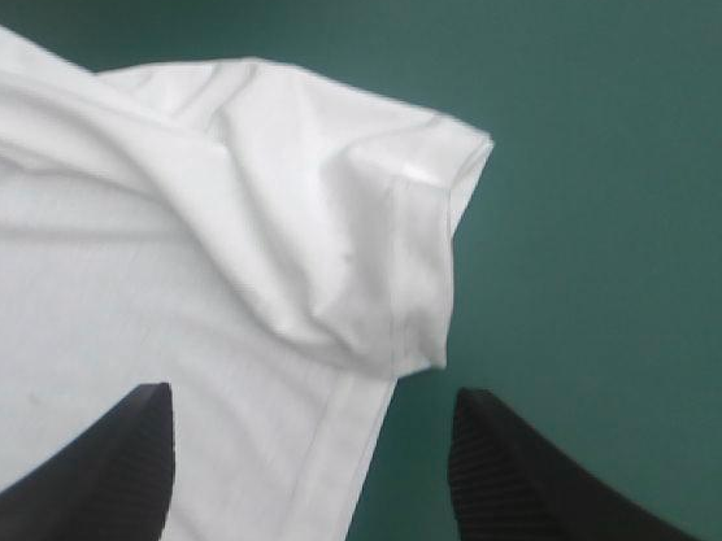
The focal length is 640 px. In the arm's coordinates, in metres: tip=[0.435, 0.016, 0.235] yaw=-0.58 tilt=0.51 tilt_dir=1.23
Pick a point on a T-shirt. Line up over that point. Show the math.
T-shirt: pixel (87, 280)
Where the gripper would land: (351, 386)
Error right in the picture ≈ -0.121 m
Error up in the picture ≈ 0.044 m
Picture right, in the arm's axes = (cos(yaw), sin(yaw)) = (cos(-0.58), sin(-0.58)) = (0.836, -0.548)
Picture up, in the arm's axes = (-sin(yaw), cos(yaw)) = (0.548, 0.836)
Move = error right · picture right + error up · picture up = -0.121 · (0.836, -0.548) + 0.044 · (0.548, 0.836) = (-0.077, 0.103) m
Goal = tip + move = (0.435, 0.016) + (-0.077, 0.103) = (0.358, 0.119) m
Distance to move = √((-0.077)² + 0.103²) = 0.129 m
Lined up before moving (within 0.02 m)? 0.129 ≥ 0.02, so no
